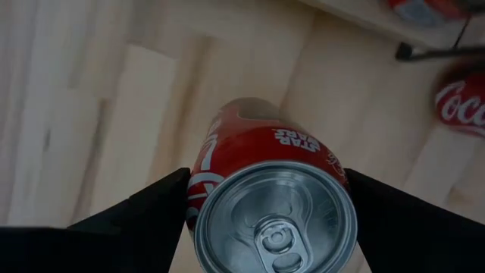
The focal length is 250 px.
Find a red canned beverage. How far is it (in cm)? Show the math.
Pixel: (271, 219)
Edges: (189, 185), (346, 185)
Span in the image = 346 − 189 = 157 px
Actual span ≈ 5.6 cm
Distance from the camera = focal length × actual span ÷ span in the image = 250 × 5.6 ÷ 157 = 8.9 cm
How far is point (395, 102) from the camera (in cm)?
21.6
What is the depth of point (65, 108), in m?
0.21
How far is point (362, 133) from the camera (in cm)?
22.2
